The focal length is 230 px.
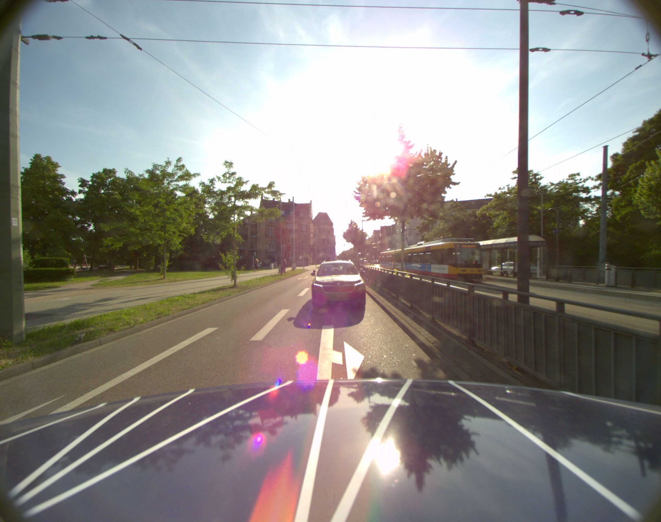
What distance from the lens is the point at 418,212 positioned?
8509 mm

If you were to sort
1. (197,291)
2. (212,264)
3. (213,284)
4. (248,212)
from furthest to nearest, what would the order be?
(212,264), (213,284), (248,212), (197,291)

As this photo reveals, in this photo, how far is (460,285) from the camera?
49.1ft

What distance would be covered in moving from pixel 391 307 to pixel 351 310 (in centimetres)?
128

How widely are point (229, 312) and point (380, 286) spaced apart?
20.1ft

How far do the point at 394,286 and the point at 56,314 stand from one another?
35.5 ft

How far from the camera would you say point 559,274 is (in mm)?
14409

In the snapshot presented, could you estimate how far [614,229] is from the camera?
77.2 feet

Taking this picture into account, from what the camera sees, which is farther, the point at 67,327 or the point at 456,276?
the point at 456,276

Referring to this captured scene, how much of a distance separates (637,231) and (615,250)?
324cm

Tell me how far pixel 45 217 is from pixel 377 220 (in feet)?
104

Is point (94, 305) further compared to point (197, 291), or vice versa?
point (197, 291)

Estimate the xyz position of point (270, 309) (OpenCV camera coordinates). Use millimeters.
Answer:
(-2174, 1647, 8277)

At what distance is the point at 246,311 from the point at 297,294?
13.0ft

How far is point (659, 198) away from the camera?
877 cm

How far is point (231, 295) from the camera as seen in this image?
36.2ft

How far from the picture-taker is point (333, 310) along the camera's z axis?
7.74 metres

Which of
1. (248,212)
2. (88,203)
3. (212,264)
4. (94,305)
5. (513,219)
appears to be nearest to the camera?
(94,305)

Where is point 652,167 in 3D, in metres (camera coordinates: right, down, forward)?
(12.94, -3.88, 9.36)

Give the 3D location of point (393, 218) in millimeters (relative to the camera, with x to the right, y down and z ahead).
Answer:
(2318, -1685, 8696)

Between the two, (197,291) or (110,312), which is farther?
(197,291)

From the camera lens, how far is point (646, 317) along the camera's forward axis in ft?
22.8

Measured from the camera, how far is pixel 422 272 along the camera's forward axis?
2199cm
